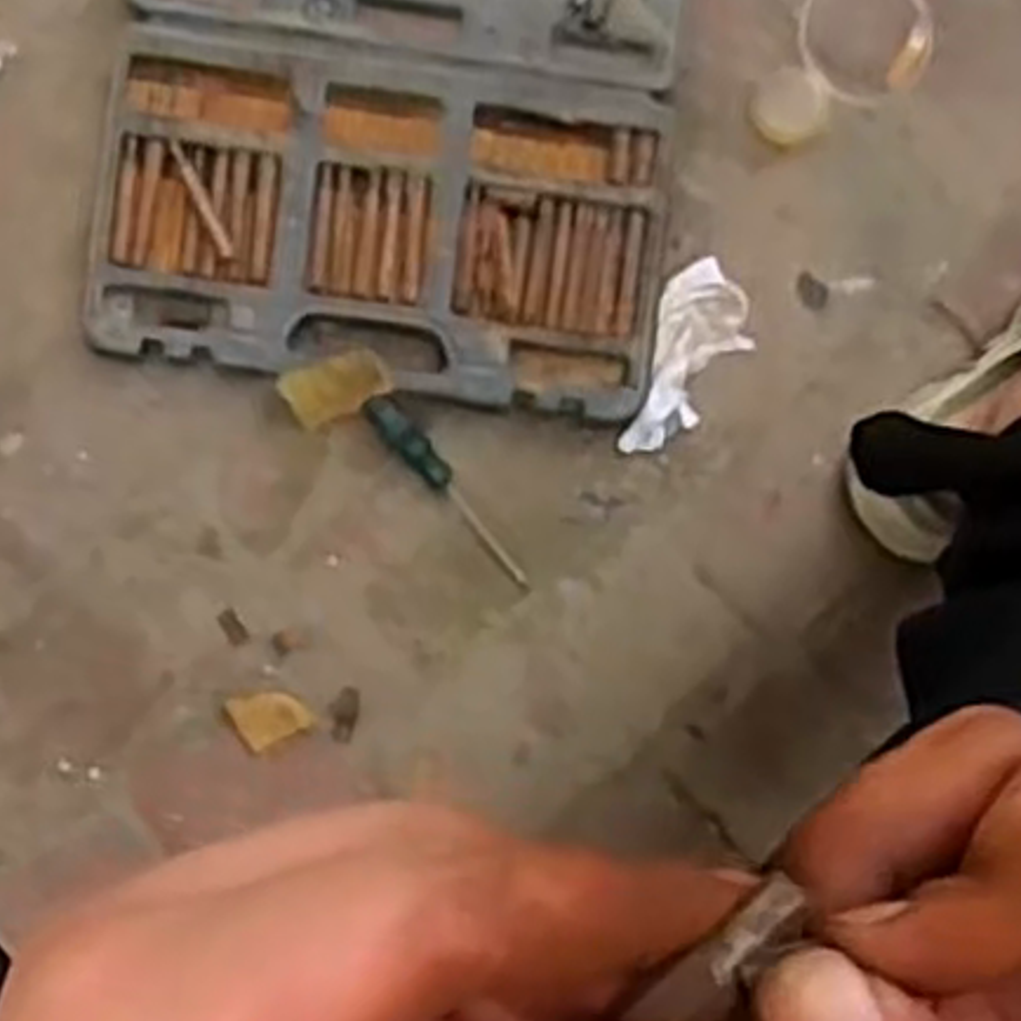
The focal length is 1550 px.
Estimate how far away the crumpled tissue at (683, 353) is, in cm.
96.9
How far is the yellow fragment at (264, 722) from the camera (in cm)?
93.8
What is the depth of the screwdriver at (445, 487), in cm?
94.9
